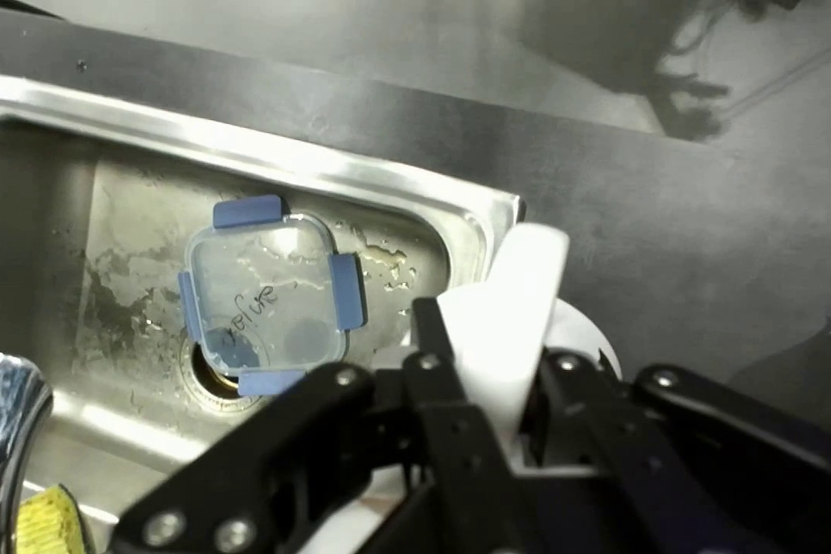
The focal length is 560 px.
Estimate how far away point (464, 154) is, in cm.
43.2
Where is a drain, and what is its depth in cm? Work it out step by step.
Position in the image: (212, 387)
Edge pixels: (180, 359), (241, 410)
Size in pixels = sqrt((241 - 180)^2 + (410 - 359)^2) = 80 px
Actual size: about 9.6 cm
Distance = focal length * actual size / size in pixels = 560 * 9.6 / 80 = 67.2 cm
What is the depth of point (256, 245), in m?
0.62
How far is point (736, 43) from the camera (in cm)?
112.0
